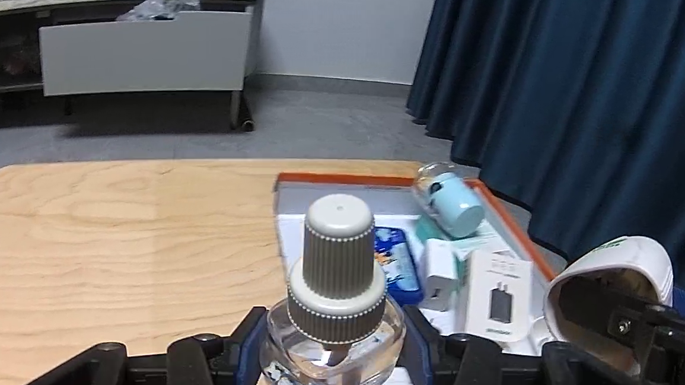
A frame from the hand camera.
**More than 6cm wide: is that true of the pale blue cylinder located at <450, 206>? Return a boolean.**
false

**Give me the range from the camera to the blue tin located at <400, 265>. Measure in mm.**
366mm

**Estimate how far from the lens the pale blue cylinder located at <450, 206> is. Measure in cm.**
40.0cm

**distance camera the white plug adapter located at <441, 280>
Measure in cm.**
35.6cm

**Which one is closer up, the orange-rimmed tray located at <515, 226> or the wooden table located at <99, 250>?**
the wooden table

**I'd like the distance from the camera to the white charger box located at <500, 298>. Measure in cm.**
34.0cm

